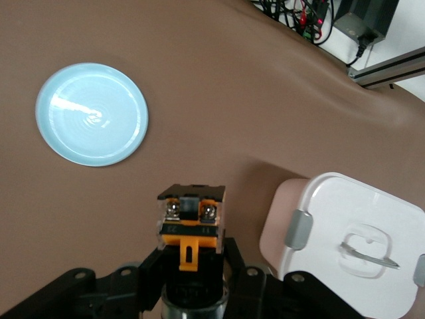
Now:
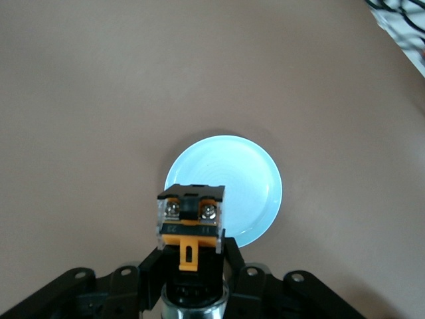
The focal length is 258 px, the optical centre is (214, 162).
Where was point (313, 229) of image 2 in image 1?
[189, 125]
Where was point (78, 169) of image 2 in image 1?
out of view
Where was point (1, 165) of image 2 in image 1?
out of view
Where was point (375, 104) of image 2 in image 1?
[194, 11]
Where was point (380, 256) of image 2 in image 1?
[254, 130]
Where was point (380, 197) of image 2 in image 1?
[232, 82]
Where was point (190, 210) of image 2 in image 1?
moved
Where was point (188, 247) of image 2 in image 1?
moved
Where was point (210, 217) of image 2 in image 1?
moved
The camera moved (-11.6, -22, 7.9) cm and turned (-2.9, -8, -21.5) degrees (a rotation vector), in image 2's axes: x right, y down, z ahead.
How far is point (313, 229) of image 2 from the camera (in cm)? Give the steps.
Same point in image 1: (189, 125)
Lens distortion: small
Without the rotation = (189, 125) rotated by (2.9, 8, 21.5) degrees = (242, 112)
Parallax in y = 112 - 229 = -117 px
Pixels from centre = 112 - 162 = -50 px
Depth = (focal length × move down - pixels from centre × move ahead) / parallax = (258 × (-22) - (-50) × 7.9) / (-117) = (-5676 - (-395)) / (-117) = -5281 / (-117) = 45.1 cm
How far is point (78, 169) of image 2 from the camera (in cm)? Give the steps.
Same point in image 1: out of view, so can't triangulate
Depth by eye ≈ 38.7 cm
